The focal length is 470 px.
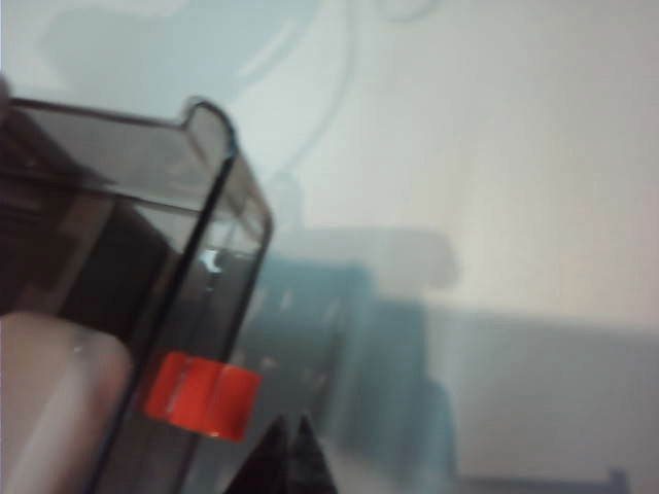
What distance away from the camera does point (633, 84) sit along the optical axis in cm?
22.3

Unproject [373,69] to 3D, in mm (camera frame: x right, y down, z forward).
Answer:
(19, -95, 249)

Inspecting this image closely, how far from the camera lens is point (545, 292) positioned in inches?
7.24

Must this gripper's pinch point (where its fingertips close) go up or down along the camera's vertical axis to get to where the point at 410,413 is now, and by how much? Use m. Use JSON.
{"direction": "down", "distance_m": 0.022}

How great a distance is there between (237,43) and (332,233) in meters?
0.139

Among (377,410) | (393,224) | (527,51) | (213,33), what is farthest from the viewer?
(213,33)

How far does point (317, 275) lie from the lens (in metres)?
0.200

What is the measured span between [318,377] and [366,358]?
20 millimetres

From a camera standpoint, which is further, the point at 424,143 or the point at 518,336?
the point at 424,143

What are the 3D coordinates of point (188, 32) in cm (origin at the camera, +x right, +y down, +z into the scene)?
(-8.9, -12.9, 28.0)

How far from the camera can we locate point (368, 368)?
18.0cm

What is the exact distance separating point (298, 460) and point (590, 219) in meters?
0.167

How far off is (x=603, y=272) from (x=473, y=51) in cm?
13.2

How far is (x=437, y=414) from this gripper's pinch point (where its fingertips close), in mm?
90

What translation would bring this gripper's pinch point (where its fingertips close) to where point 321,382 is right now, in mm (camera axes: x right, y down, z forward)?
(3, 14, 85)

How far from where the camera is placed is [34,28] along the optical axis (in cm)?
30.1

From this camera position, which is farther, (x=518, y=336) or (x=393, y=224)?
(x=393, y=224)

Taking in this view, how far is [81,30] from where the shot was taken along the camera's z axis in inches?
11.55

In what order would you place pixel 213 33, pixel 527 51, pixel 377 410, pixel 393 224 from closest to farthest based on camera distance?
pixel 377 410 → pixel 393 224 → pixel 527 51 → pixel 213 33

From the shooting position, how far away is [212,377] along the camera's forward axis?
105 millimetres

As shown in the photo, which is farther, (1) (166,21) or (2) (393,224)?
(1) (166,21)

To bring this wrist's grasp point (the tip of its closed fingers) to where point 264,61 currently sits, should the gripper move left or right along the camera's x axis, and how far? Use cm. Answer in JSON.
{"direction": "left", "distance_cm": 3.2}

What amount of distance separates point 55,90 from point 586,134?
0.286 meters

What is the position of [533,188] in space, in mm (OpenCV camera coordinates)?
(86, -26, 205)

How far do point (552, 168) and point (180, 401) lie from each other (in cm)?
18.1

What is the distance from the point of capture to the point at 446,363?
0.177 m

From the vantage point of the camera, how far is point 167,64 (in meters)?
0.270
